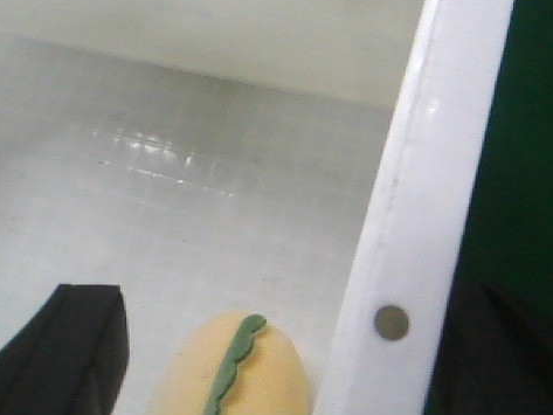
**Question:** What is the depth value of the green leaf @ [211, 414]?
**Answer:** 10 inches

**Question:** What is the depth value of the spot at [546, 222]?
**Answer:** 12 inches

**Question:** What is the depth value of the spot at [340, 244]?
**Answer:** 13 inches

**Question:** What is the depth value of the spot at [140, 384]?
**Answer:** 13 inches

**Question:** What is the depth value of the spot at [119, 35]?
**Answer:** 14 inches

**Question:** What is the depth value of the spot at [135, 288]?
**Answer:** 13 inches

